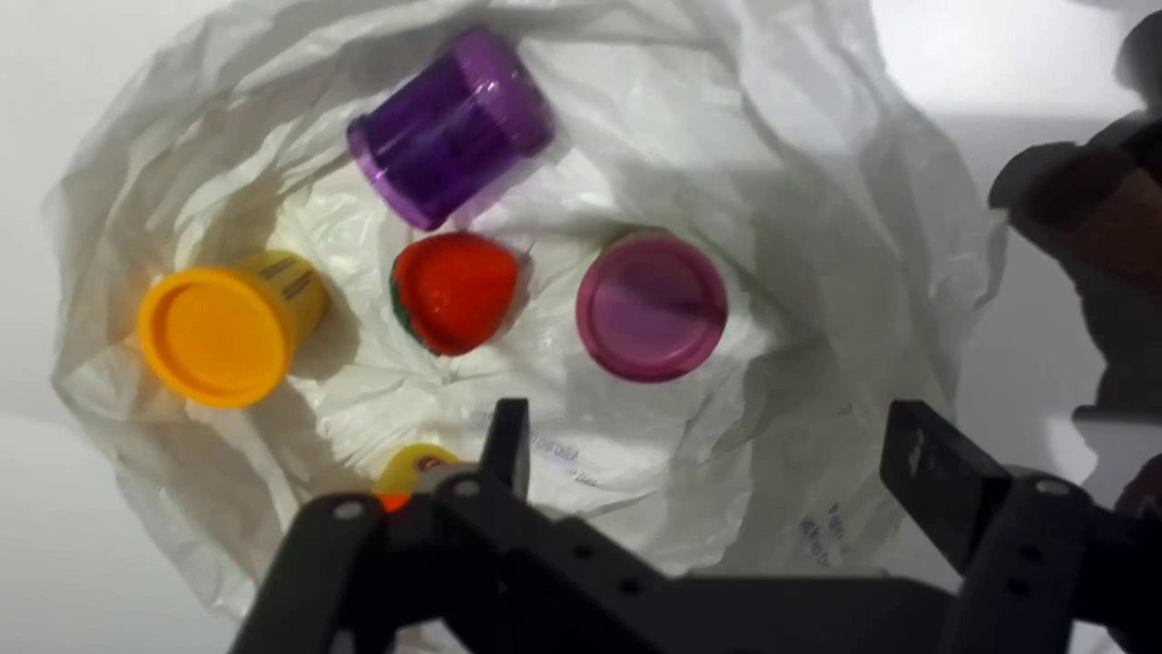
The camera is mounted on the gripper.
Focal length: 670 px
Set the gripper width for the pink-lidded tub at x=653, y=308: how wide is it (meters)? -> around 0.051 m
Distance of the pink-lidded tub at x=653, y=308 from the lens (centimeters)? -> around 22.6 cm
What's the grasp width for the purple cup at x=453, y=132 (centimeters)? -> around 4.2 cm
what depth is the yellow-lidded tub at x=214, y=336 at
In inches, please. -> around 9.2 in
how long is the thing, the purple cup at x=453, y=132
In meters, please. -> around 0.063 m
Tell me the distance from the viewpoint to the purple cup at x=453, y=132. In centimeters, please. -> around 21.7 cm
